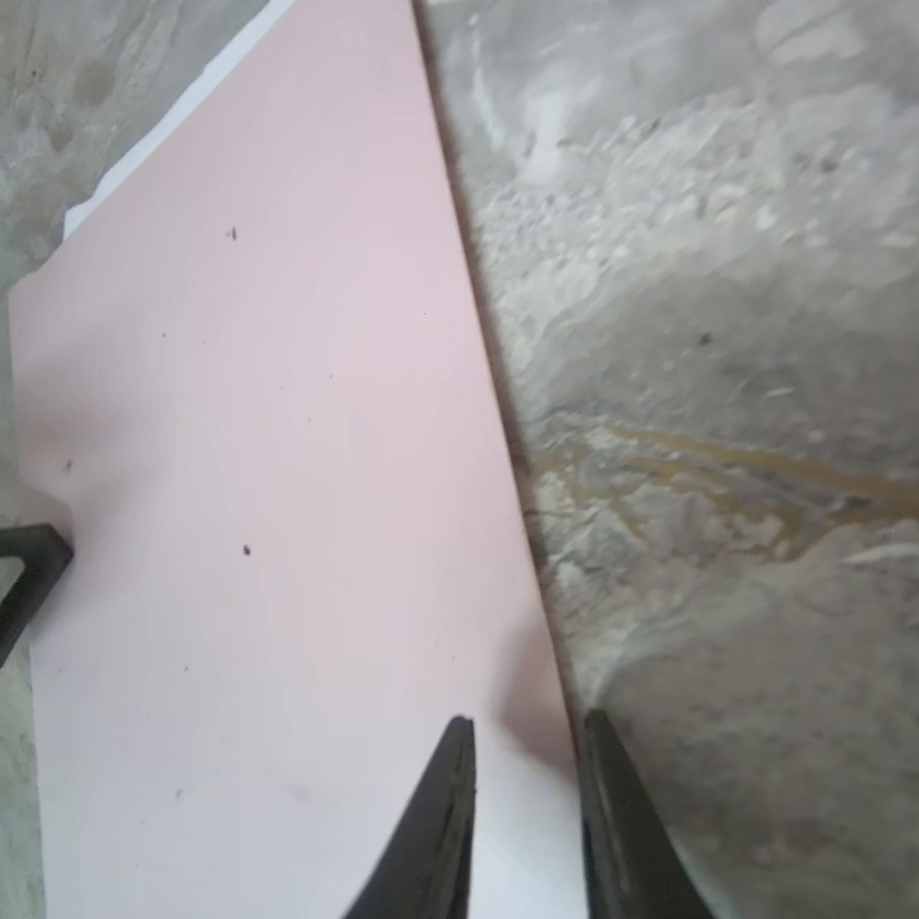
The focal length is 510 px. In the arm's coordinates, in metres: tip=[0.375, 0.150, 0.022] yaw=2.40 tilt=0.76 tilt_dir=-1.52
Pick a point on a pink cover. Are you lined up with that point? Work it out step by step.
Pink cover: pixel (258, 397)
Where the gripper would land if lowered vertically: (540, 728)
Error right in the picture ≈ -0.087 m
Error up in the picture ≈ 0.067 m
Picture right, in the arm's axes = (cos(yaw), sin(yaw)) = (cos(2.40), sin(2.40)) = (-0.737, 0.675)
Picture up, in the arm's axes = (-sin(yaw), cos(yaw)) = (-0.675, -0.737)
Move = error right × picture right + error up × picture up = -0.087 × (-0.737, 0.675) + 0.067 × (-0.675, -0.737) = (0.019, -0.108) m
Goal = tip + move = (0.375, 0.150) + (0.019, -0.108) = (0.394, 0.042) m
Length of the move = √(0.019² + (-0.108)²) = 0.110 m
Lined up (within 0.02 m)? 0.110 ≥ 0.02, so no
